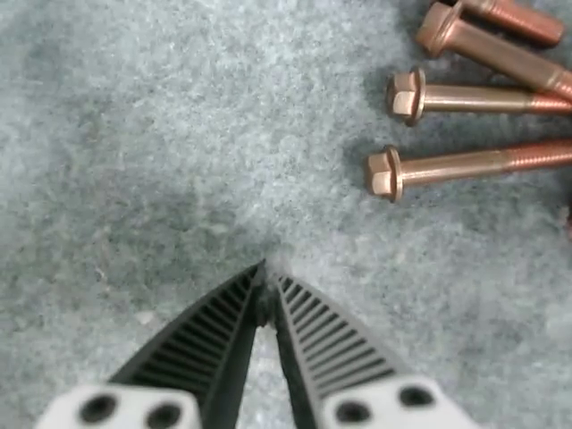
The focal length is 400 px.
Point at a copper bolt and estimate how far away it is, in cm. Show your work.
Pixel: (388, 173)
Endpoints: (365, 174), (539, 168)
Size in the image = √((539 − 365)² + (174 − 168)²) = 174 px
Physical size ≈ 5.8 cm
Distance from the camera = focal length × physical size / size in the image = 400 × 5.8 / 174 = 13.3 cm
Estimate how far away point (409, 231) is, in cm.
14.5
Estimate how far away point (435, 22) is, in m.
0.133
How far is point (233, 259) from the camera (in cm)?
15.0
